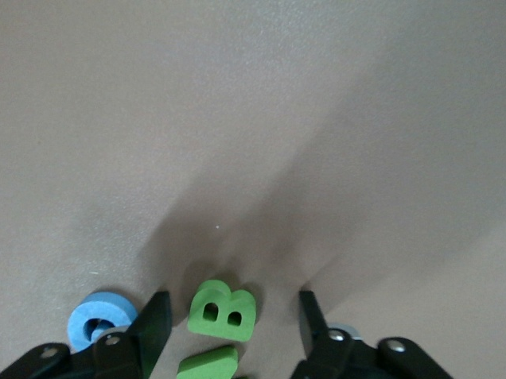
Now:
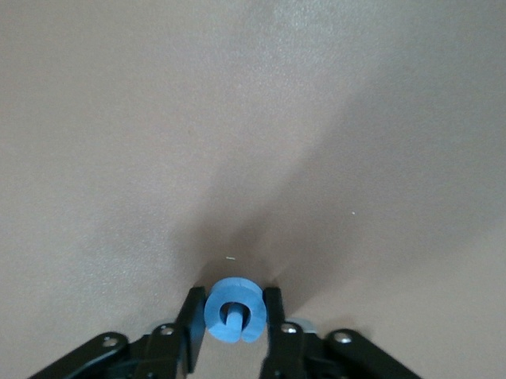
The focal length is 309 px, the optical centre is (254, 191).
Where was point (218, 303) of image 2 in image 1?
[81, 320]
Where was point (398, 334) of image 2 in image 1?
[275, 348]
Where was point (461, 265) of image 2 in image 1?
[334, 280]
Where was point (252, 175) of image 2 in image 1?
[113, 187]
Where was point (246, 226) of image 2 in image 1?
[110, 240]
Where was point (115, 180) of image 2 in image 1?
out of view
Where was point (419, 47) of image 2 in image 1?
[280, 53]
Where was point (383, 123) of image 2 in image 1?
[247, 134]
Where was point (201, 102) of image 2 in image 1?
[53, 110]
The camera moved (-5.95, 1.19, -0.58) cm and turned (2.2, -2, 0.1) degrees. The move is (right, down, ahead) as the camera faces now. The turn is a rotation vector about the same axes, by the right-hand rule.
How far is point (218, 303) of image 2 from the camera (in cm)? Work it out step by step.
Same point in image 1: (81, 320)
Lens distortion: small
Corrected for the turn = (81, 320) rotated by (-2.2, 2, -0.1) degrees = (92, 332)
Parallax in x = 92 - 218 = -126 px
Pixels from centre = 92 - 254 = -162 px
Depth = (focal length × move right - pixels from centre × move ahead) / parallax = (309 × (-5.95) - (-162) × (-0.58)) / (-126) = (-1838.55 - 93.96) / (-126) = -1932.51 / (-126) = 15.3 cm
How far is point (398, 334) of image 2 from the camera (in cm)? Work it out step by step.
Same point in image 1: (275, 348)
Lens distortion: small
Corrected for the turn = (275, 348) rotated by (-2.2, 2, -0.1) degrees = (287, 364)
Parallax in x = 287 - 398 = -111 px
Pixels from centre = 287 - 254 = 33 px
Depth = (focal length × move right - pixels from centre × move ahead) / parallax = (309 × (-5.95) - 33 × (-0.58)) / (-111) = (-1838.55 - (-19.14)) / (-111) = -1819.41 / (-111) = 16.4 cm
